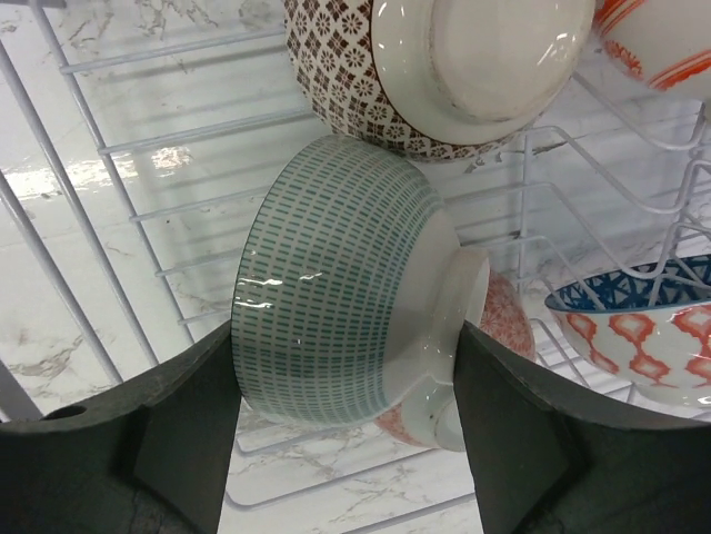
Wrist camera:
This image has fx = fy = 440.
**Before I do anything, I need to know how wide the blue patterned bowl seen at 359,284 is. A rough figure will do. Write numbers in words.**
Seven centimetres.

